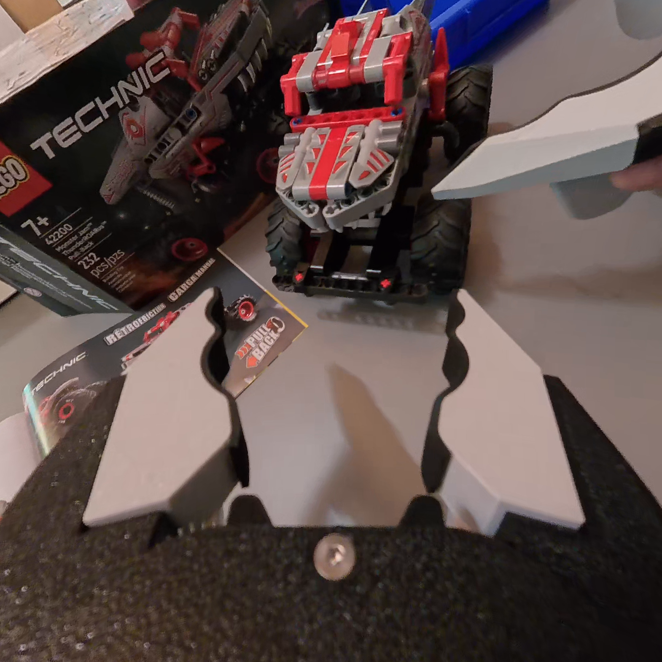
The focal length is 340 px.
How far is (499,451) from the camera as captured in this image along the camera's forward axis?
7.0 cm

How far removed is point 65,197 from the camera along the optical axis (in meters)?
0.205

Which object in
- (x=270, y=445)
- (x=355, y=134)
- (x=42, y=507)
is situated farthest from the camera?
(x=270, y=445)

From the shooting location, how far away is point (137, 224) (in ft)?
0.781

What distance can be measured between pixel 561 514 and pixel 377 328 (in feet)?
0.500

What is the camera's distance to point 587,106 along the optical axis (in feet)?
0.342

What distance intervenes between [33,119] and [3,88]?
0.87 inches

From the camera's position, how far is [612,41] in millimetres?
260

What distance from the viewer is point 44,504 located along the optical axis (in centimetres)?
6.2

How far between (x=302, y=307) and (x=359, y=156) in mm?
114

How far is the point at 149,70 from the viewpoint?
0.193m

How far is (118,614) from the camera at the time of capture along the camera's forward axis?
46 mm

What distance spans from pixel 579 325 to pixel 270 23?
260 millimetres

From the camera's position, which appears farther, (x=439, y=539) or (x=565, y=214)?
(x=565, y=214)

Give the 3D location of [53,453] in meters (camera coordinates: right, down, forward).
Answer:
(-0.056, 0.025, 0.070)

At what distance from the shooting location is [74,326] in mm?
298

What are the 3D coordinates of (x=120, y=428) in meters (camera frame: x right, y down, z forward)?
(-0.046, 0.021, 0.076)

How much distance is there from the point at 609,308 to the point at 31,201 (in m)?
0.322

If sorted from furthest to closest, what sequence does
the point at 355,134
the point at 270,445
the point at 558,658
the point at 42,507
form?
the point at 270,445
the point at 355,134
the point at 42,507
the point at 558,658

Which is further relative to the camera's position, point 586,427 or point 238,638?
point 586,427

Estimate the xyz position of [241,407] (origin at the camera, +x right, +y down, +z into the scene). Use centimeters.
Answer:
(-5.4, 4.7, 21.1)

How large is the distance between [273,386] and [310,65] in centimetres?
16.7

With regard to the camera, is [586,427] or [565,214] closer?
[586,427]
